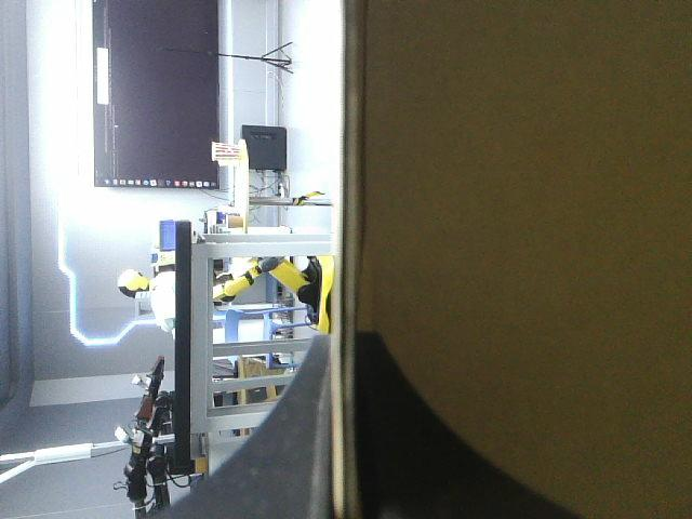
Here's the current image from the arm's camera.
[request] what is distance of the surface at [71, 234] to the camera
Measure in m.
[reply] 5.10 m
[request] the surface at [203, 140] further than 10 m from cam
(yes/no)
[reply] no
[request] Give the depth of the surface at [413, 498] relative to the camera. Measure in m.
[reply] 0.06 m
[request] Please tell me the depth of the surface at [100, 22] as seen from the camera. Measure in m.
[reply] 5.02 m
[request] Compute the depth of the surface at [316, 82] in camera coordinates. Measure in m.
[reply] 4.79 m
